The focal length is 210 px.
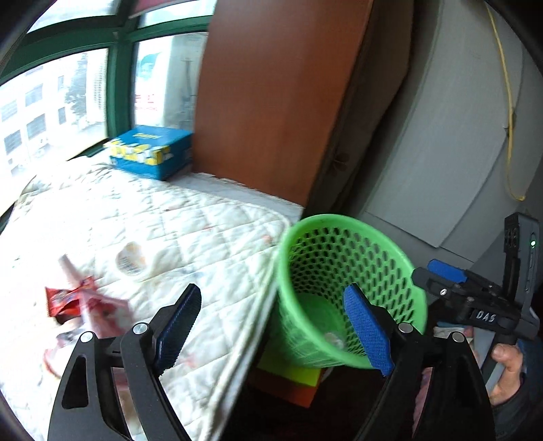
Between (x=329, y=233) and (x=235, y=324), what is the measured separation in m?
0.238

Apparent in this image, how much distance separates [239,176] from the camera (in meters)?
0.474

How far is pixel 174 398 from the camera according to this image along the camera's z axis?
15.9cm

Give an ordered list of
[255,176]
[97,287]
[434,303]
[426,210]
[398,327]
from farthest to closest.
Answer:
[434,303] → [426,210] → [255,176] → [97,287] → [398,327]

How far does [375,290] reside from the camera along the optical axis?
39.1 centimetres

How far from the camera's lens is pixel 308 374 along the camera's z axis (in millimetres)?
372

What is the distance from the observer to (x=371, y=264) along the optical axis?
0.393 metres

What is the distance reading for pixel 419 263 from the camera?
720 mm

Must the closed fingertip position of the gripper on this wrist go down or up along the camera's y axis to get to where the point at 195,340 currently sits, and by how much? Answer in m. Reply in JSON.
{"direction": "down", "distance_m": 0.102}

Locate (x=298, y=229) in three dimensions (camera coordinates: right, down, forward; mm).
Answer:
(42, -2, 323)

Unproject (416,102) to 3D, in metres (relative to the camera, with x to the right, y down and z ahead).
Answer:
(0.407, -0.360, 0.394)

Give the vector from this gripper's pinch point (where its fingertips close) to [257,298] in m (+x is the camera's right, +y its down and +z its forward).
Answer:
(-0.020, 0.062, 0.156)

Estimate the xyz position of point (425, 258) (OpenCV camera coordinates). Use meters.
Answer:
(0.641, 0.114, 0.693)

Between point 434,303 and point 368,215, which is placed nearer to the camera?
point 368,215

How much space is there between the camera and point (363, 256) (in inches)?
15.73

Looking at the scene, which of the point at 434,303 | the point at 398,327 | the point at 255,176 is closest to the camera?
the point at 398,327

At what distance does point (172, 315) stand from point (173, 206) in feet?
1.173

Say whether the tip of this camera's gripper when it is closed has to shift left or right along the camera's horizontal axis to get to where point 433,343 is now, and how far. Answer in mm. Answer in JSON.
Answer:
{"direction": "right", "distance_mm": 67}

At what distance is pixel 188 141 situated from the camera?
481mm

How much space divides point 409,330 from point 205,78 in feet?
1.615

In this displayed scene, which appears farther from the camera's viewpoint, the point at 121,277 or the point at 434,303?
the point at 434,303

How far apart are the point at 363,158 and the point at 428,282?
0.656m

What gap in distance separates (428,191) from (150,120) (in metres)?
1.213

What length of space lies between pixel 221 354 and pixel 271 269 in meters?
0.155

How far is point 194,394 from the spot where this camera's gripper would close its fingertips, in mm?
176

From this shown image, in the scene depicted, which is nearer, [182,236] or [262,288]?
[262,288]

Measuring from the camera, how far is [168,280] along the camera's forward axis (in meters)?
0.275
